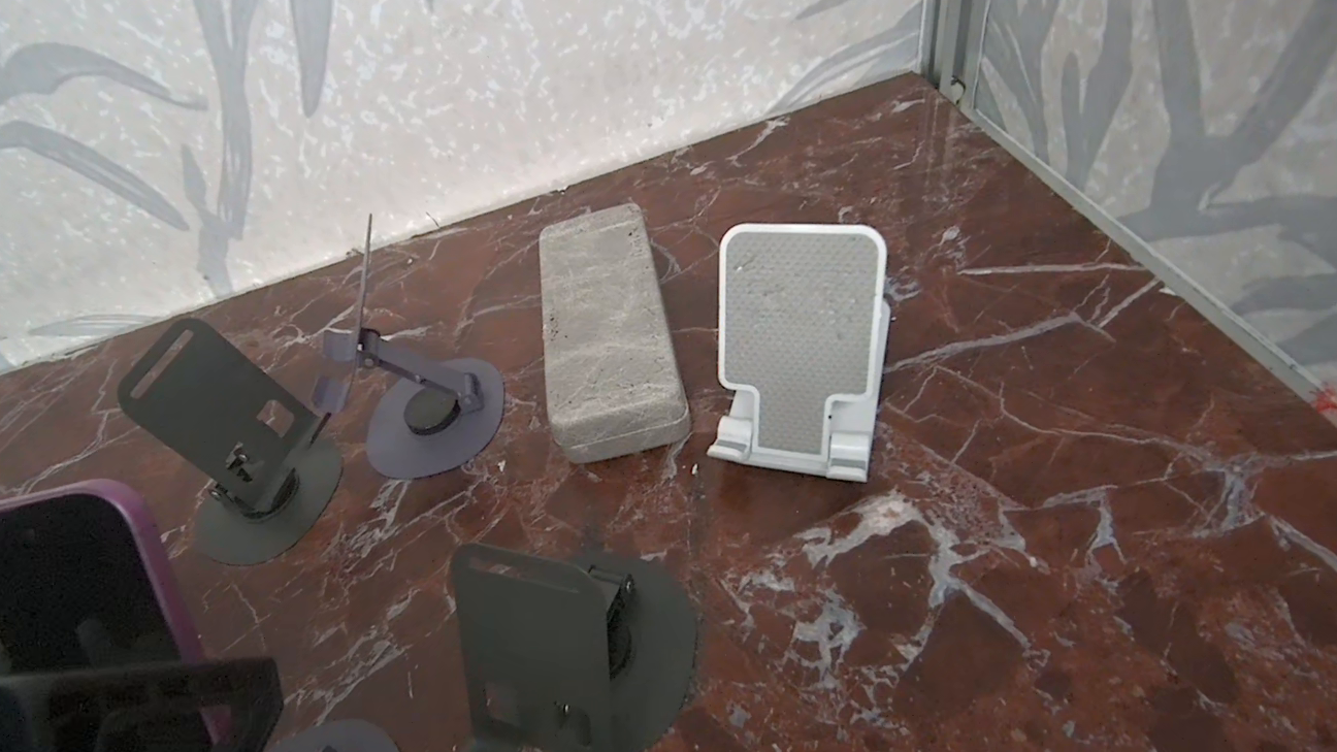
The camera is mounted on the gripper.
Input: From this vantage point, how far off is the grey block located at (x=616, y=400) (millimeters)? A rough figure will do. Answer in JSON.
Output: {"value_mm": 331}
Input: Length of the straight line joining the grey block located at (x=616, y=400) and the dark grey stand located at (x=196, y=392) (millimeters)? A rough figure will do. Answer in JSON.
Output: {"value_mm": 200}
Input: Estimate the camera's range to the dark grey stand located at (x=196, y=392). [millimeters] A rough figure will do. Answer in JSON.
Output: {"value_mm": 332}
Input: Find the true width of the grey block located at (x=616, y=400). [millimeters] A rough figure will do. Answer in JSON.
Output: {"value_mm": 65}
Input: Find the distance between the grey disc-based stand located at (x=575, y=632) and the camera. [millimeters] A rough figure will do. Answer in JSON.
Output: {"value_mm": 226}
